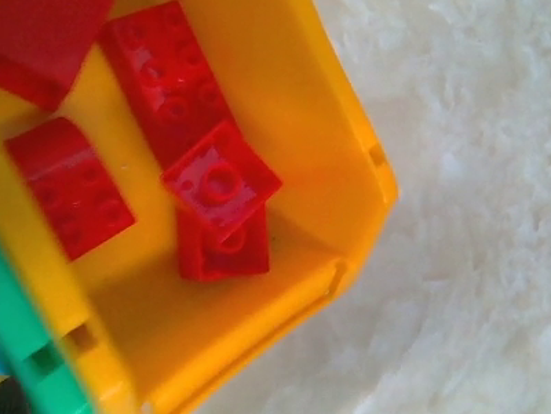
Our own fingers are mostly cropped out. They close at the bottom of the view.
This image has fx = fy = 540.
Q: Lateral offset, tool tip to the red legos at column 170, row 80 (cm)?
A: Just about 5 centimeters left.
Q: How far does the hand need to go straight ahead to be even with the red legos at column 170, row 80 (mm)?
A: 141 millimeters.
